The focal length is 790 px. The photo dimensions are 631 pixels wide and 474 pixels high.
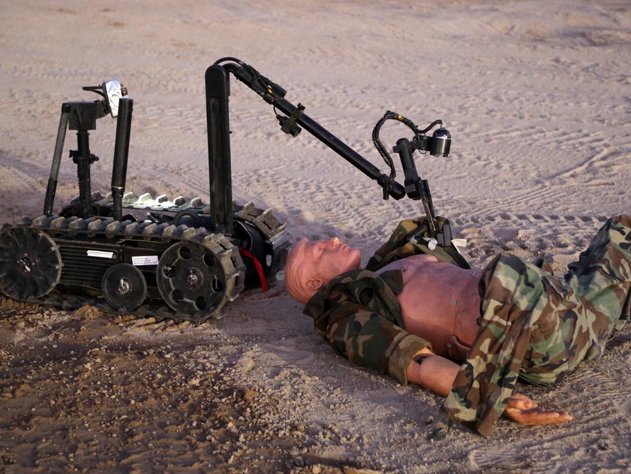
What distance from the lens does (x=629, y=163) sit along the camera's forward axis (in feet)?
30.5

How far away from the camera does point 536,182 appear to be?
29.5 ft

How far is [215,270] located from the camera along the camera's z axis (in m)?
5.45

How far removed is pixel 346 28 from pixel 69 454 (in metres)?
14.8

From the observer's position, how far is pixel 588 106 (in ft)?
37.5

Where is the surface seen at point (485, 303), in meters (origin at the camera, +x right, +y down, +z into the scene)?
(0.86, 0.33, 3.98)

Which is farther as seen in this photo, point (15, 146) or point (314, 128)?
point (15, 146)

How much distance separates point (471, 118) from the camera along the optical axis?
11215mm

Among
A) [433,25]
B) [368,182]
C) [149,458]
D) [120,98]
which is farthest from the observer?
[433,25]

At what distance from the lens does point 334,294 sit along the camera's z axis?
493cm

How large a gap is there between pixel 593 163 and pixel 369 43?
7.55m

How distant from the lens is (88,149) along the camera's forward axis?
20.0ft

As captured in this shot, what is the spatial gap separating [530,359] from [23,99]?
10.6m

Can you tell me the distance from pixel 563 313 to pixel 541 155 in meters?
5.84

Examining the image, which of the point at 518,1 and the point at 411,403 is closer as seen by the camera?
the point at 411,403

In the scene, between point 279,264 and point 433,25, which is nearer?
point 279,264

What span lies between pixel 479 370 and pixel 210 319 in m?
2.40

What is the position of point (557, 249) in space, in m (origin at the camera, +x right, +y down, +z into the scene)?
(2.17, 0.11, 7.03)

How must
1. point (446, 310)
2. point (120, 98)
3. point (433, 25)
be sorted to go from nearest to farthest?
point (446, 310), point (120, 98), point (433, 25)

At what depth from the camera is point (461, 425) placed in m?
4.11

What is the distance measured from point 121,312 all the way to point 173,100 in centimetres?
738

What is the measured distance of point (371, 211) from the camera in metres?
8.29

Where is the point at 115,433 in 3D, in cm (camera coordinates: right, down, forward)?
(-105, 103, 414)
